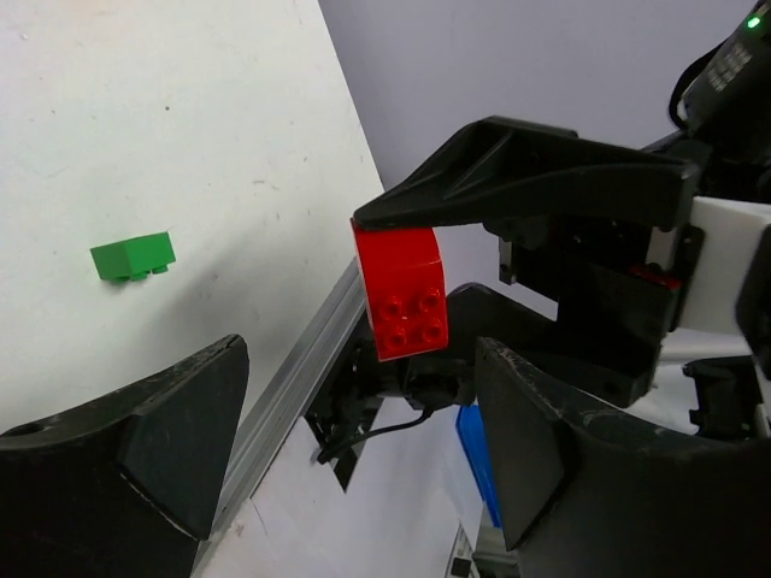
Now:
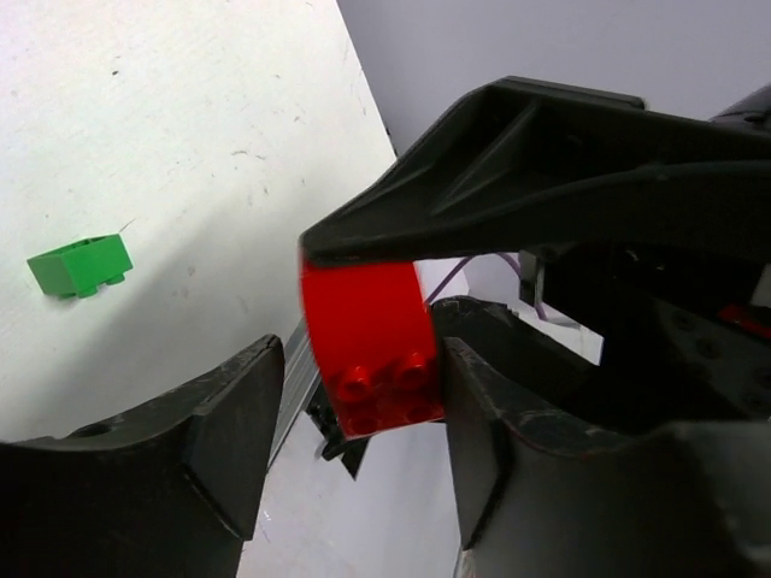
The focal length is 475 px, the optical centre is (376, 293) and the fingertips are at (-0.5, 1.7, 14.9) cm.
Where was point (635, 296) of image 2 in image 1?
[576, 262]
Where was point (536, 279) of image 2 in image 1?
[512, 263]
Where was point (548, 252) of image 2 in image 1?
[520, 237]
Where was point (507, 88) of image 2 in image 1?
[492, 122]
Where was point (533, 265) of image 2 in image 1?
[509, 251]
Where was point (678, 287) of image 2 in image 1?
[604, 252]
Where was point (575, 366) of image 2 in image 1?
[538, 323]
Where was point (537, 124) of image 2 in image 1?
[511, 145]
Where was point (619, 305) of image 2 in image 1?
[566, 271]
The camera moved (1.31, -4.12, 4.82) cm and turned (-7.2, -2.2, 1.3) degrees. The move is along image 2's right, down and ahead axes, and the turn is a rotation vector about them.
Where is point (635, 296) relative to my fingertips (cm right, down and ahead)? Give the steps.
In image 1: (576, 262)
Lens distortion: small
Without the rotation = (576, 262) rotated by (7.2, 2.2, -1.3) degrees = (600, 195)
Parallax in y = 195 − 296 = -101 px
Pixels from centre = 195 − 293 = -98 px
Depth = (focal length × move down − pixels from centre × move ahead) / parallax = (475 × (-4.12) − (-98) × 4.82) / (-101) = (-1957 − (-472.36)) / (-101) = -1484.64 / (-101) = 14.7 cm
Right of the camera = (x − centre x) × depth / focal length = (635 − 376) × 14.7 / 475 = 8.0 cm
Down from the camera = (y − centre y) × depth / focal length = (296 − 293) × 14.7 / 475 = 0.1 cm
Offset = (right, down, depth) − fingertips = (8.0, 0.1, 14.7) − (-0.5, 1.7, 14.9) = (8.5, -1.6, -0.2) cm
Would closing now pinch that exact spot? no
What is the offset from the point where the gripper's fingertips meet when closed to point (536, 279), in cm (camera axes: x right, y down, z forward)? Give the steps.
In image 1: (512, 263)
Lens distortion: small
Without the rotation = (512, 263) rotated by (7.2, 2.2, -1.3) degrees = (533, 198)
Parallax in y = 198 − 279 = -81 px
Pixels from centre = 198 − 293 = -95 px
Depth = (focal length × move down − pixels from centre × move ahead) / parallax = (475 × (-4.12) − (-95) × 4.82) / (-81) = (-1957 − (-457.9)) / (-81) = -1499.1 / (-81) = 18.5 cm
Right of the camera = (x − centre x) × depth / focal length = (536 − 376) × 18.5 / 475 = 6.2 cm
Down from the camera = (y − centre y) × depth / focal length = (279 − 293) × 18.5 / 475 = -0.5 cm
Offset = (right, down, depth) − fingertips = (6.2, -0.5, 18.5) − (-0.5, 1.7, 14.9) = (6.7, -2.2, 3.6) cm
Would closing now pinch that exact spot? no
